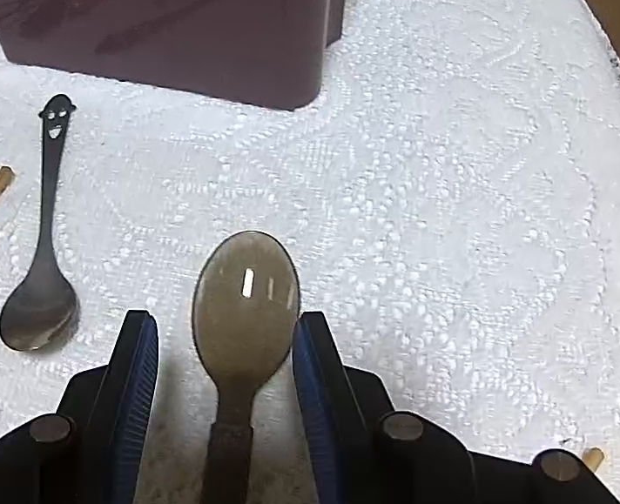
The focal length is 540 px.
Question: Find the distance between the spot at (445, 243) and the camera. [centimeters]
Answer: Its depth is about 19.1 centimeters.

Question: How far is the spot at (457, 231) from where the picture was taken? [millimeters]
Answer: Around 194 millimeters.

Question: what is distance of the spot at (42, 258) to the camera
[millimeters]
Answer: The spot at (42, 258) sits about 176 millimeters away.

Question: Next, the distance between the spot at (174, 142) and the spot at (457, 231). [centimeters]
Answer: Just about 11.9 centimeters.

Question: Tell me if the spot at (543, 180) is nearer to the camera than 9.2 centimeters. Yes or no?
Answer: no

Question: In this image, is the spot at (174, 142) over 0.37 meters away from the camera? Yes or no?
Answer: no

